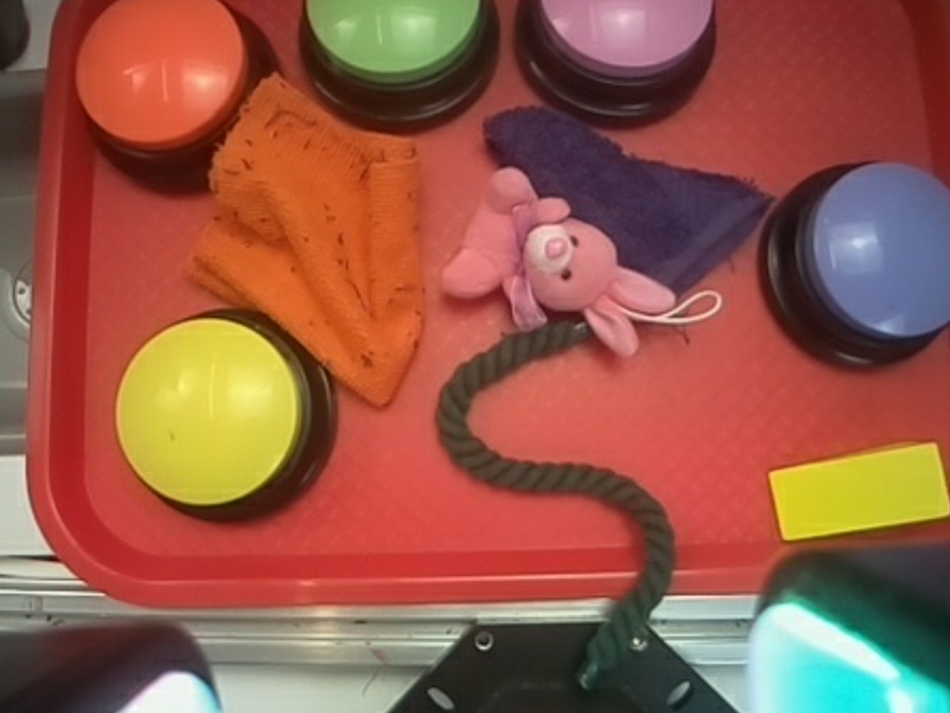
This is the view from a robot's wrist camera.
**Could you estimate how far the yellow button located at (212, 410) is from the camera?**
10.2 in.

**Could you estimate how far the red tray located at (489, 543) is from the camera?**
11.6 in.

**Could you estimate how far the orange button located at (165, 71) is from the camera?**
10.7 in.

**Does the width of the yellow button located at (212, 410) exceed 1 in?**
yes

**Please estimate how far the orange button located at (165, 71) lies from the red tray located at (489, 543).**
It's about 9.1 in.

